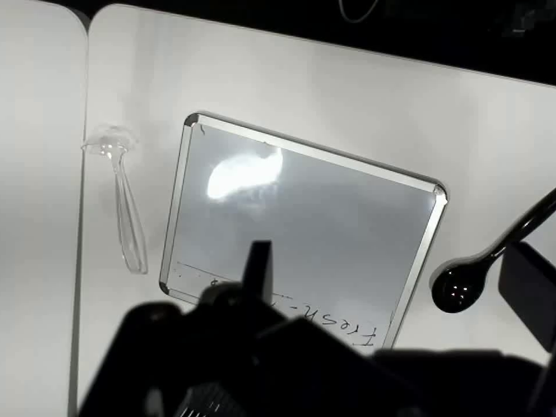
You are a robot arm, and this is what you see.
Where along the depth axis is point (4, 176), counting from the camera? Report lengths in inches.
About 27.1 in
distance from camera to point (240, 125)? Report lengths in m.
About 0.568 m
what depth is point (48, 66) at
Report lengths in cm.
About 61.8 cm
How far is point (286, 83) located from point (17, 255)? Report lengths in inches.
About 21.0 in
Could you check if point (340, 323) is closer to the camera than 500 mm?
No
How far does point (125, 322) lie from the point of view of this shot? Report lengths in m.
About 0.107 m
